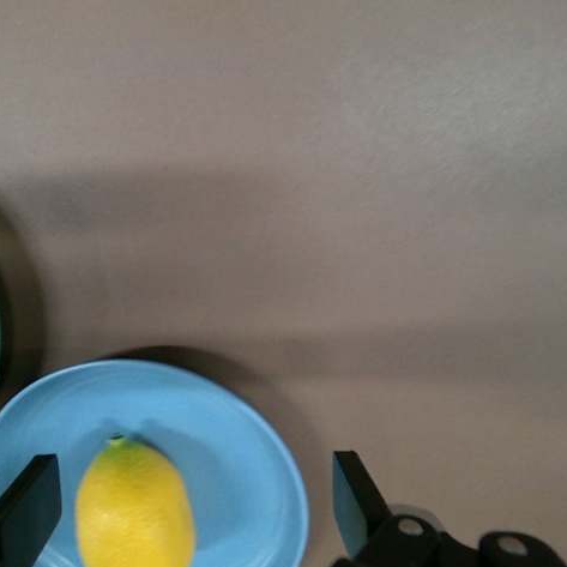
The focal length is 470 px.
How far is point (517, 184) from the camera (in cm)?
22.8
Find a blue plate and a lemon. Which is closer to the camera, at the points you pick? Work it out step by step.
Blue plate: at (242, 480), depth: about 28.0 cm
Lemon: at (133, 508), depth: about 24.0 cm
Compare the depths: 24.0 < 28.0
Closer: lemon
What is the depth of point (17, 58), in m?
0.23
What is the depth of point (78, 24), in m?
0.23
